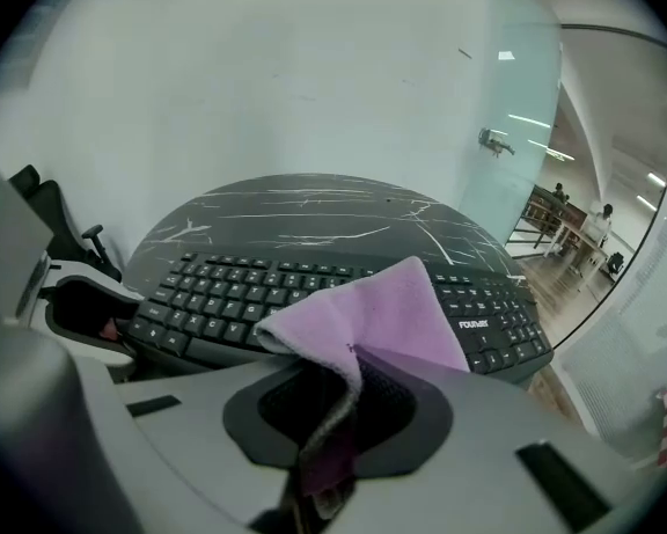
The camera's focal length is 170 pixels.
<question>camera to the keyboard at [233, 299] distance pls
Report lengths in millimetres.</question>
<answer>Close to 142 millimetres.</answer>
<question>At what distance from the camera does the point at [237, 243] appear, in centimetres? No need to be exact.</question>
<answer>Roughly 24 centimetres from the viewpoint.</answer>
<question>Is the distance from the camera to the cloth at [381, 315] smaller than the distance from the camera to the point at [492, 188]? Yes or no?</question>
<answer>Yes.</answer>
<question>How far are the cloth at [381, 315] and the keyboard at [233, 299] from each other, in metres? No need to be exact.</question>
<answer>Looks like 0.12 metres.</answer>
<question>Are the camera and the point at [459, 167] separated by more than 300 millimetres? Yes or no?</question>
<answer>Yes.</answer>
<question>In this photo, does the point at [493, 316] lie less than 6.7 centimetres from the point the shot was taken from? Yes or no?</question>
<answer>No.</answer>
